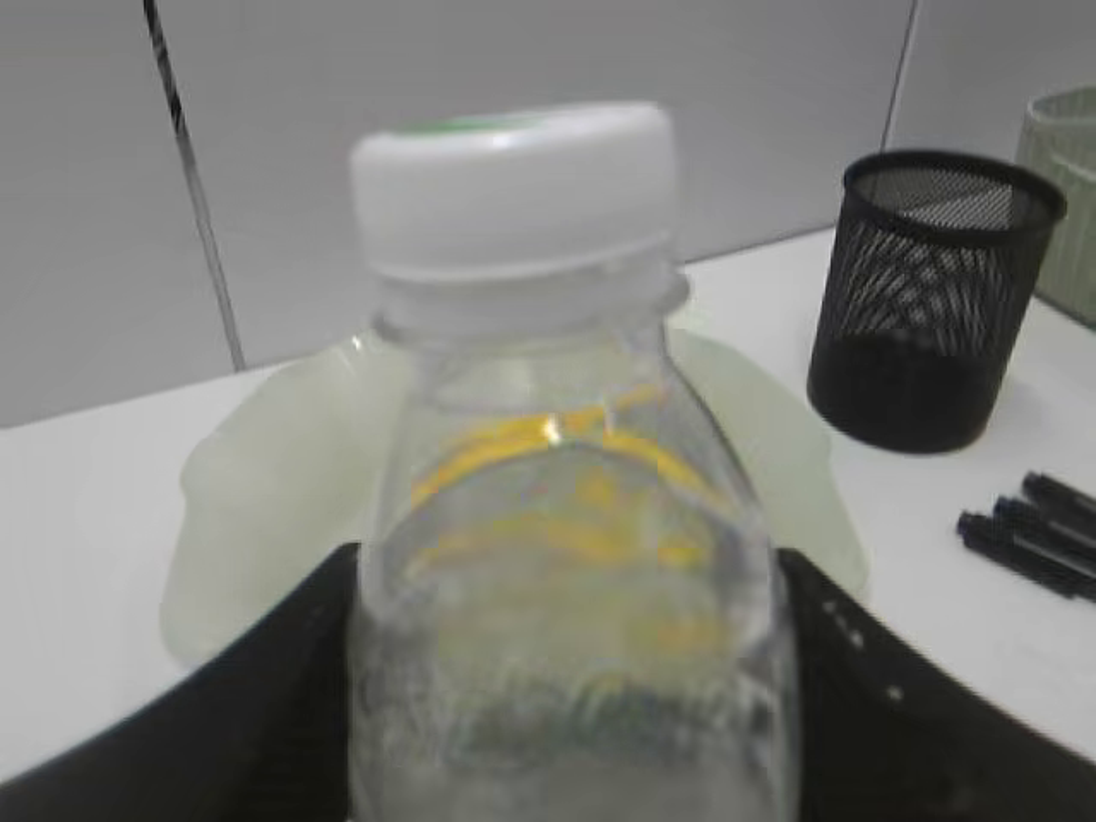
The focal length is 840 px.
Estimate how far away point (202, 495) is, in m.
0.264
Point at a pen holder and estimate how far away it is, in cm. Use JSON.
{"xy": [946, 232], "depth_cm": 30.6}
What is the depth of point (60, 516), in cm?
33.4
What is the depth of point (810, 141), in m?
0.499
